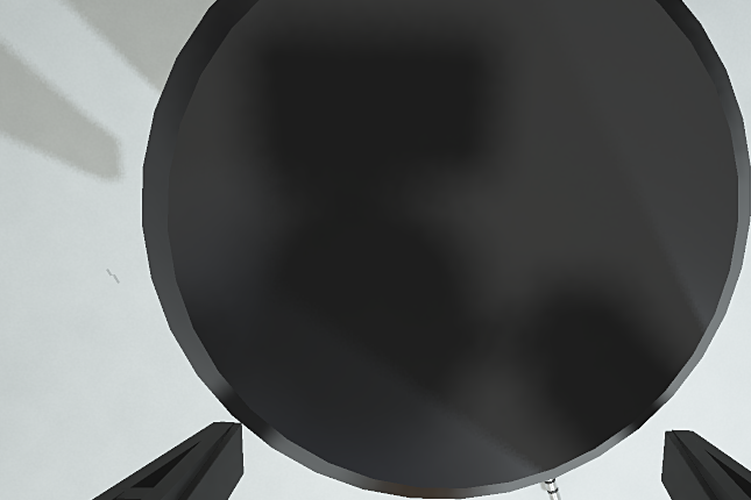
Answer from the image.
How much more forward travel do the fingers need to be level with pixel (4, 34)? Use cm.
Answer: 6.8
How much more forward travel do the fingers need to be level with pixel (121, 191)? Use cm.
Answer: 7.1
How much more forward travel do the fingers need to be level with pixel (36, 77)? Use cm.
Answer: 6.9
